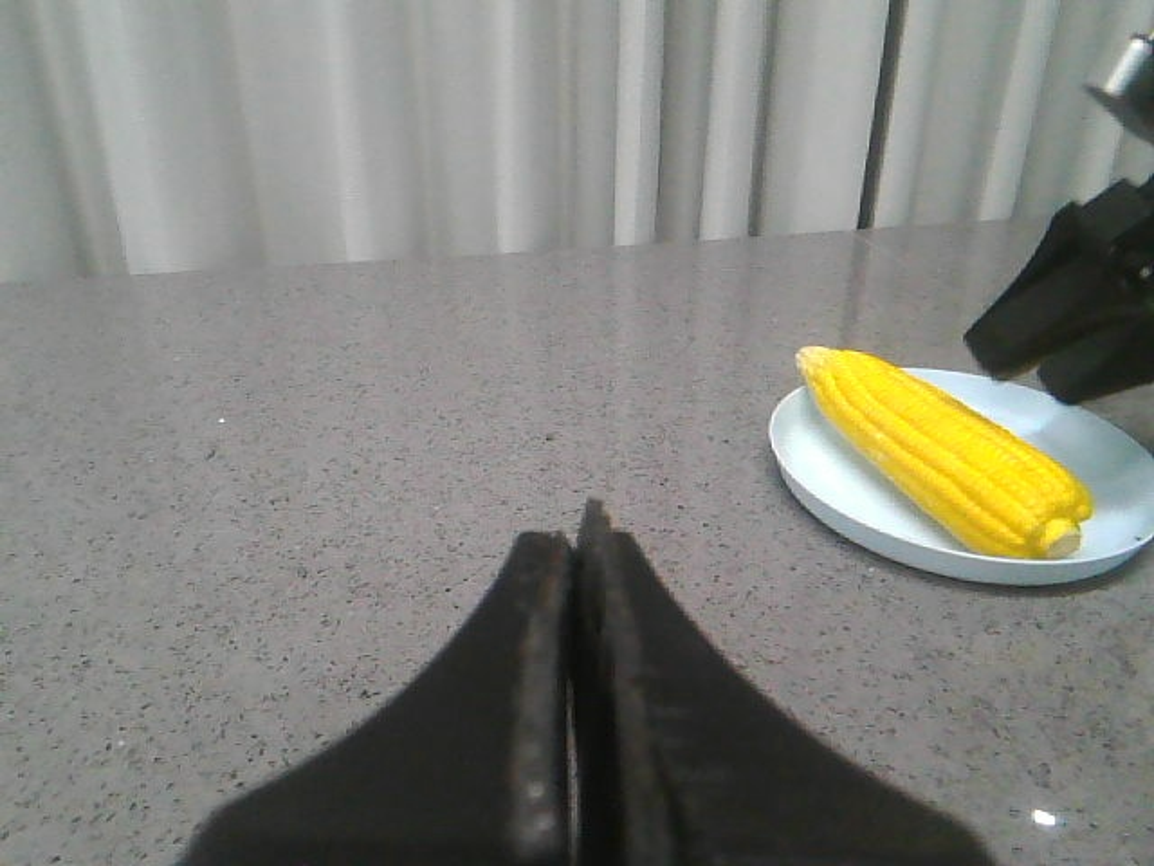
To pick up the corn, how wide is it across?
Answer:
About 5.1 cm.
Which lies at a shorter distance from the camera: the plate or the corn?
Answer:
The corn.
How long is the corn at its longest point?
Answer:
About 16.7 cm.
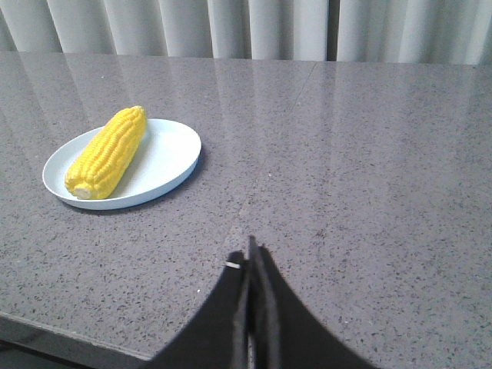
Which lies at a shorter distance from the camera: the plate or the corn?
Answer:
The corn.
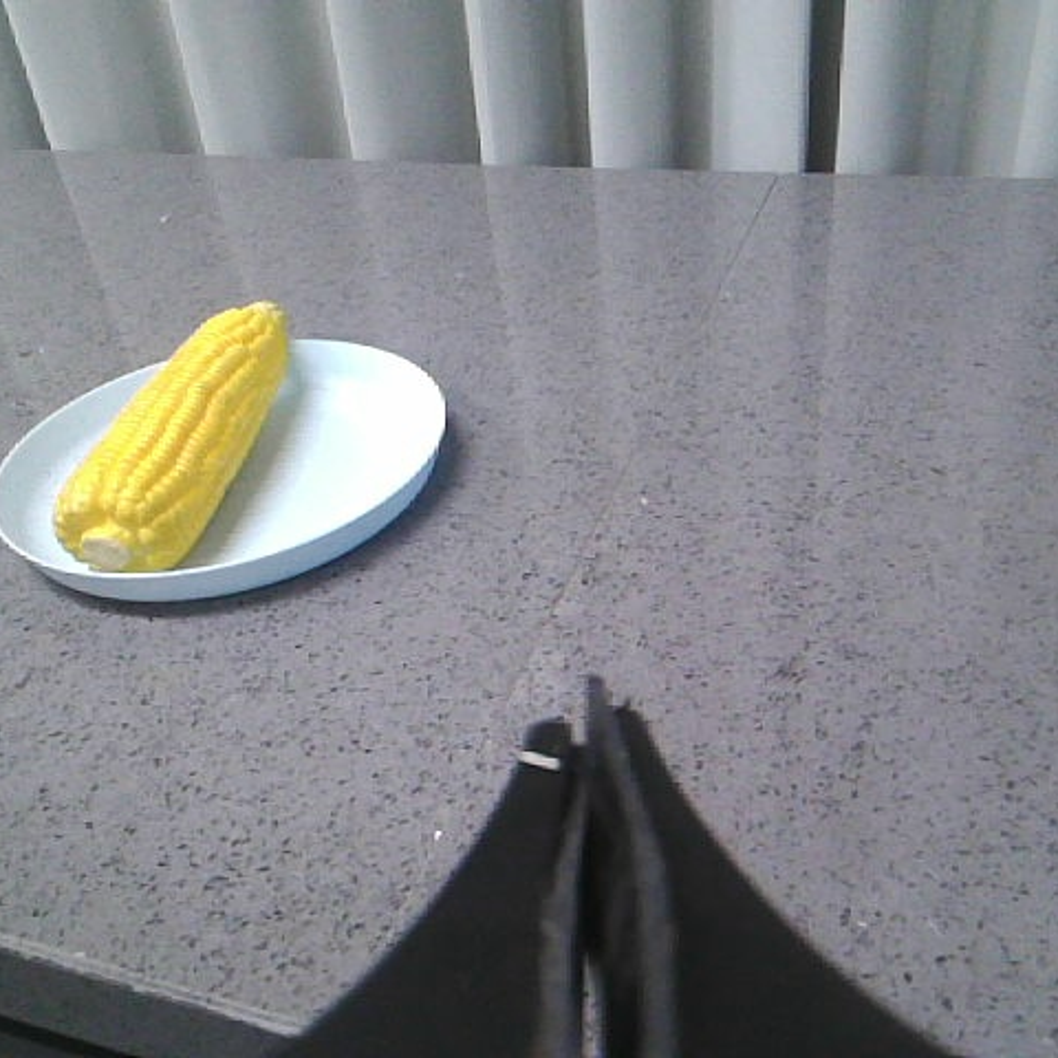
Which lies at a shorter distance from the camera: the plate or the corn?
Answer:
The corn.
